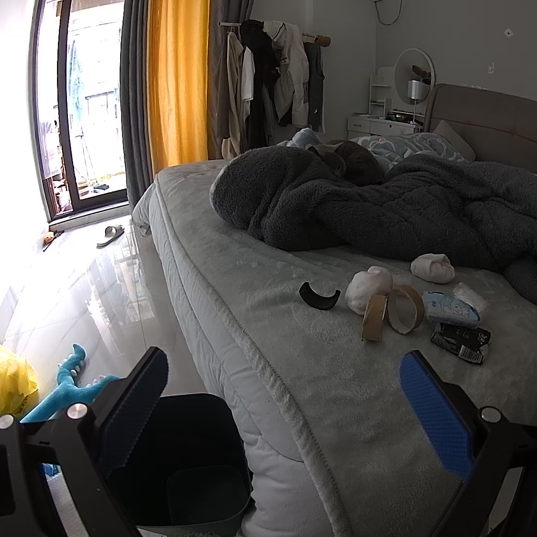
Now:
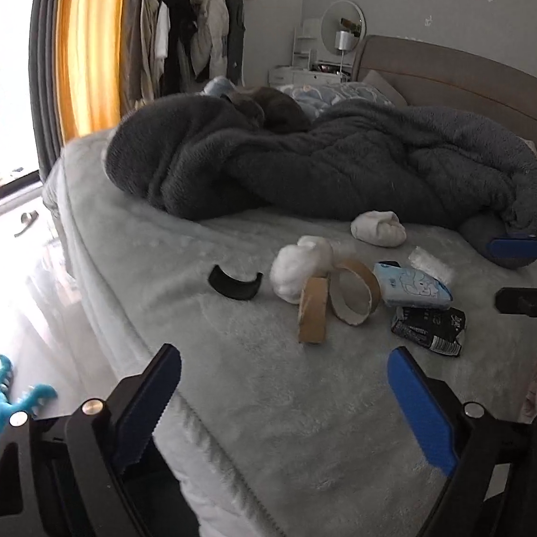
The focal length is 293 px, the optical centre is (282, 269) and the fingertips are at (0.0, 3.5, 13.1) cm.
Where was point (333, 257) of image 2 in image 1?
[392, 283]
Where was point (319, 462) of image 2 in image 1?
[365, 419]
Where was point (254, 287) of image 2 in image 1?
[332, 301]
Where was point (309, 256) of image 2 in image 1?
[374, 279]
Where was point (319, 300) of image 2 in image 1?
[378, 309]
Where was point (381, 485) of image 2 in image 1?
[407, 444]
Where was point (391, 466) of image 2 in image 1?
[417, 432]
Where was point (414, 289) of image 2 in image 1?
[450, 309]
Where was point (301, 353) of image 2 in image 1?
[362, 347]
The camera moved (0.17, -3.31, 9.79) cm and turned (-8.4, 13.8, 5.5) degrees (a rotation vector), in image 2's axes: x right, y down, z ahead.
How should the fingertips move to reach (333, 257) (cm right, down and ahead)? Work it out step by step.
In image 1: (392, 283)
Lens distortion: small
With the camera's turn undone = (392, 283) rotated by (8.4, -13.8, -5.5) degrees = (316, 233)
Disparity in y = 233 - 257 = -24 px
Pixels from centre = 233 - 269 = -36 px
Depth = (focal length · move down - pixels from centre · move ahead) / disparity = (293 · (-3.31) - (-36) · 9.79) / (-24) = (-969.83 - (-352.44)) / (-24) = -617.39 / (-24) = 25.7 cm
Right of the camera = (x - centre x) · depth / focal length = (333 - 282) · 25.7 / 293 = 4.5 cm
Down from the camera = (y - centre y) · depth / focal length = (257 - 269) · 25.7 / 293 = -1.1 cm
From the fingertips = (right, down, depth) - fingertips = (4.5, -1.1, 25.7) - (0.0, 3.5, 13.1) = (4.5, -4.6, 12.6) cm
Would closing now pinch that exact spot? no
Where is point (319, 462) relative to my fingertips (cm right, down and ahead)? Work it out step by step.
In image 1: (365, 419)
Lens distortion: too large to triangulate
Estimated depth ≈ 16.0 cm
Right of the camera ≈ 2.4 cm
Down from the camera ≈ 12.6 cm
From the fingertips = (right, down, depth) - fingertips = (2.4, 12.6, 16.0) - (0.0, 3.5, 13.1) = (2.4, 9.1, 2.9) cm
Would closing now pinch that exact spot? no
